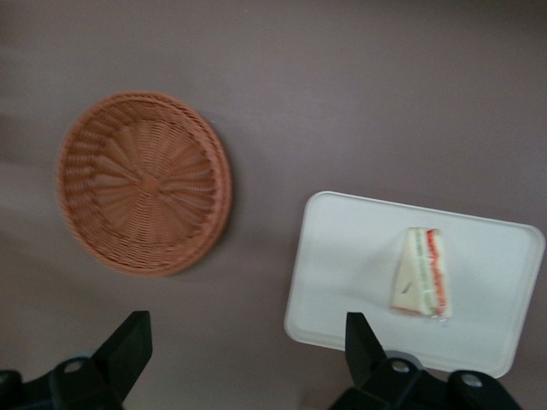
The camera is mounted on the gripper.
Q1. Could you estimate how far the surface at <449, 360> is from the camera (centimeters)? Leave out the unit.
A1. 56.0

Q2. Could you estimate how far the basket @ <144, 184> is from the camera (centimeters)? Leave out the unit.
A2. 56.3

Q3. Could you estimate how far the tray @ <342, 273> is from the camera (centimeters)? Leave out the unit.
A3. 56.1

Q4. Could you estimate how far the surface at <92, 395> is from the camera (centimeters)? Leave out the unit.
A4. 8.5

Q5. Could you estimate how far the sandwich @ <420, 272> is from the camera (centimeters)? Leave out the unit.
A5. 49.6

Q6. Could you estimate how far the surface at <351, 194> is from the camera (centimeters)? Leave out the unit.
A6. 54.6

